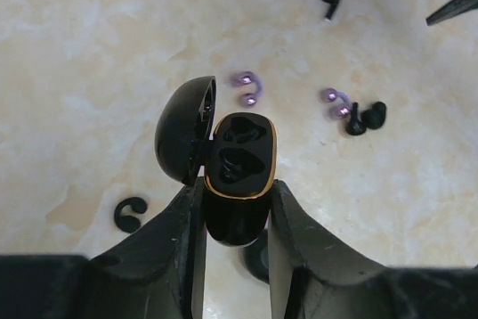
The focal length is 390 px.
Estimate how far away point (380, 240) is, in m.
0.334
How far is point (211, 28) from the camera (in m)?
0.324
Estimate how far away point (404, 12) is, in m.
0.378
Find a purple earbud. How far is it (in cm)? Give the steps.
Location: (330, 94)
Edge pixels: (331, 88), (344, 117)
Size in pixels = sqrt((344 - 331)^2 + (117 - 88)^2) = 32 px
Real size: about 2.8 cm
Depth = focal length * real size / size in pixels = 390 * 2.8 / 32 = 34.1 cm
